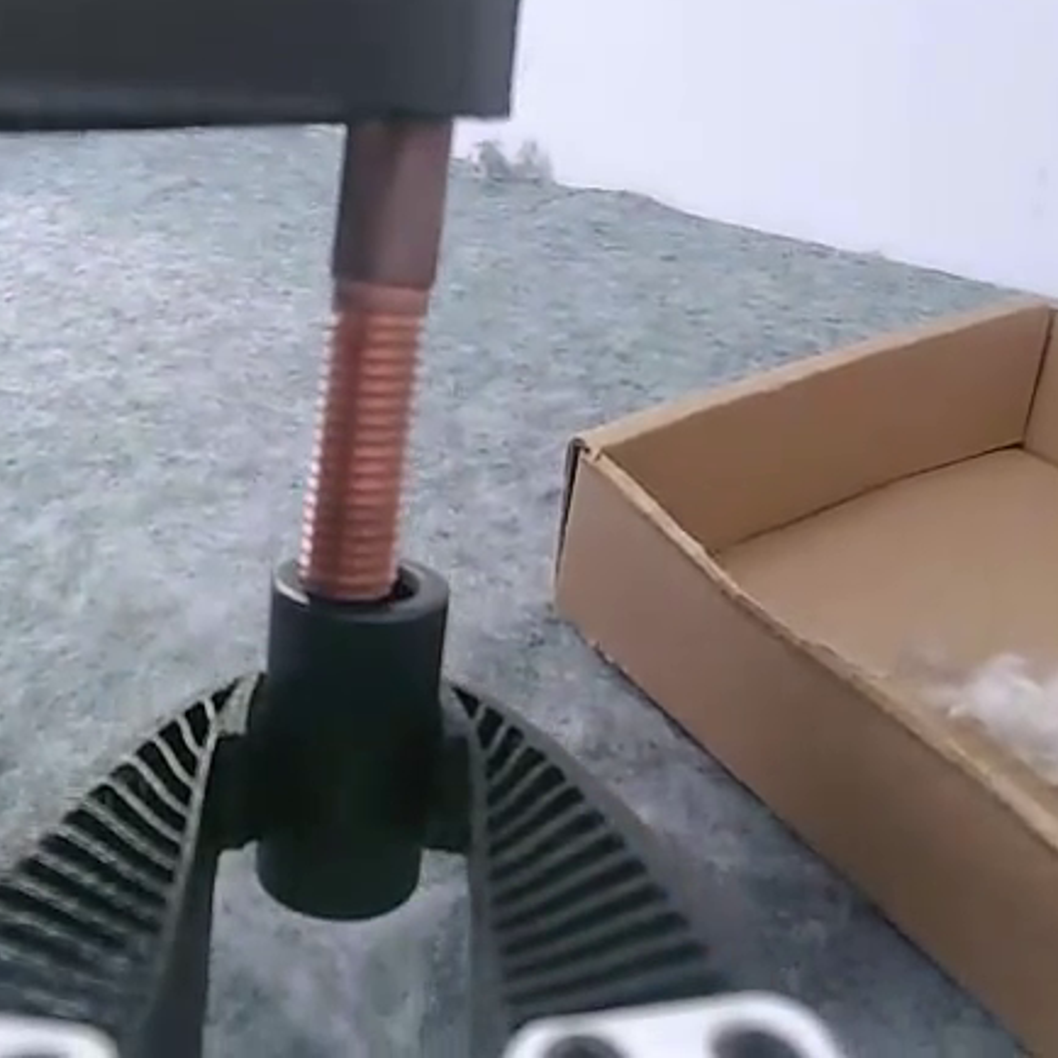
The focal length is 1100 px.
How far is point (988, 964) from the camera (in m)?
0.162
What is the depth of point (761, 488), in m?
0.265
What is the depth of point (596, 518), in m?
0.220
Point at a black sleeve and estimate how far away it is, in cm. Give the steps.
Position in the image: (347, 742)
Endpoints: (247, 734), (439, 748)
Size in pixels = √((439 − 247)² + (748 − 734)²) = 193 px
Real size ≈ 2.1 cm
Depth = focal length × real size / size in pixels = 1100 × 2.1 / 193 = 12.0 cm
